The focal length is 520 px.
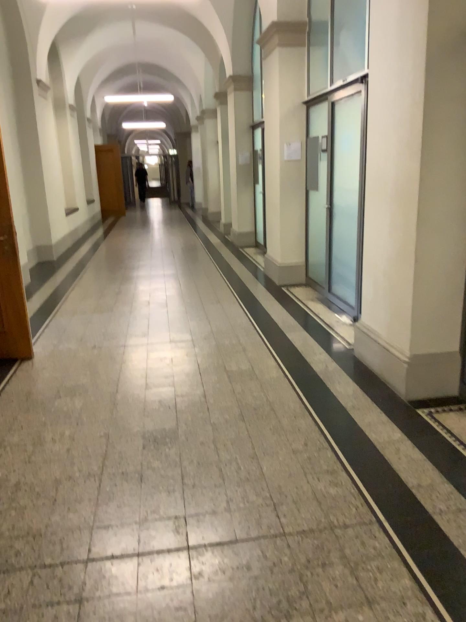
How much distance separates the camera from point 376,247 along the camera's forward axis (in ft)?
11.8

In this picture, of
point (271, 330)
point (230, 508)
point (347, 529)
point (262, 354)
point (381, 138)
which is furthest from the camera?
point (271, 330)

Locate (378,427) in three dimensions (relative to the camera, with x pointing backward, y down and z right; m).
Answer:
(-3.01, 0.68, 0.84)

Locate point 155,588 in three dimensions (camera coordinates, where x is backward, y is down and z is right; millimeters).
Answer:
(-1910, 1022, -288)

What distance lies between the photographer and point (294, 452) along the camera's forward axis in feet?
9.11

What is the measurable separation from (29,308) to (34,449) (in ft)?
7.48

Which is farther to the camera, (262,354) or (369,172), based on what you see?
(262,354)

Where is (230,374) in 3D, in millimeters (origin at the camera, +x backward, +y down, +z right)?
(-3854, 481, -25)

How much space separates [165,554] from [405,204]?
239 centimetres

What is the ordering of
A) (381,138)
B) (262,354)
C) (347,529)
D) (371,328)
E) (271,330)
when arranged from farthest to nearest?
(271,330) → (262,354) → (371,328) → (381,138) → (347,529)

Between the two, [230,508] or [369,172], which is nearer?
[230,508]

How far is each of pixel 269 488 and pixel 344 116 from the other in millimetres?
3612

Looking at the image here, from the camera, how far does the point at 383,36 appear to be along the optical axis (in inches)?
123

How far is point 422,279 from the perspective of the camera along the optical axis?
3168 mm

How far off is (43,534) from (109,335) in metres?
2.63

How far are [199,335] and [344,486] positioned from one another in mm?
2456

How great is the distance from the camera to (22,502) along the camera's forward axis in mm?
2449

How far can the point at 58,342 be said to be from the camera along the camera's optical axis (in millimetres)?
4633

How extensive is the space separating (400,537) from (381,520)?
12 cm

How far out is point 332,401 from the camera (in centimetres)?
338

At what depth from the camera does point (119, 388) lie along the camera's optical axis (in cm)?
366

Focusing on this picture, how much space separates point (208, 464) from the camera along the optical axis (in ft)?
8.82
